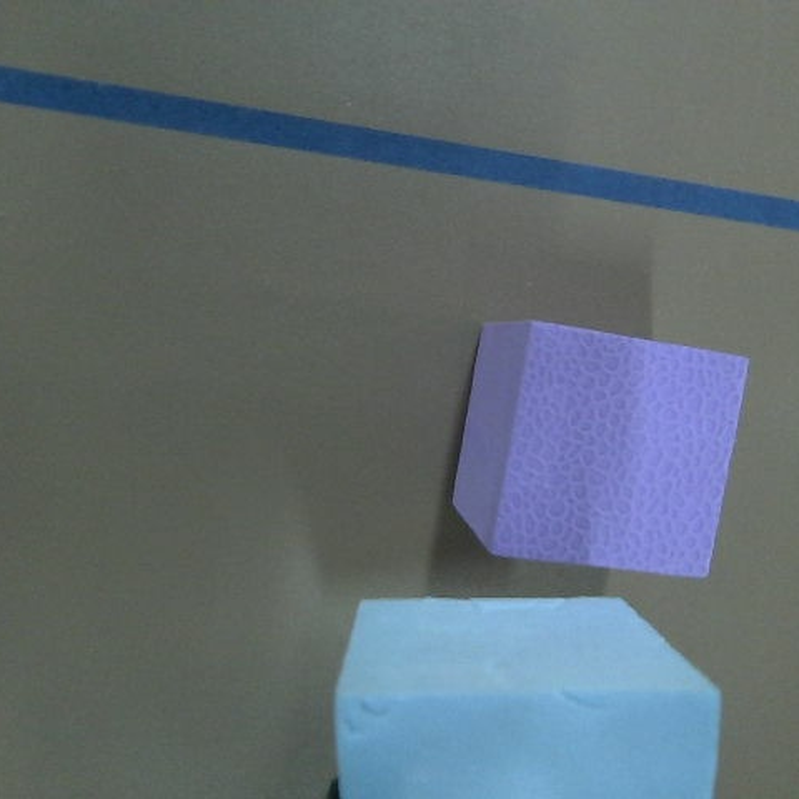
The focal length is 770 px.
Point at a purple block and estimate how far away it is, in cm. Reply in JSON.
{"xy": [598, 436], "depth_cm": 19.7}
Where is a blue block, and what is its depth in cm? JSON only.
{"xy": [471, 698], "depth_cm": 12.0}
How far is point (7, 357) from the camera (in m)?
0.227
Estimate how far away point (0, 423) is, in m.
0.229
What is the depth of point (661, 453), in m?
0.200
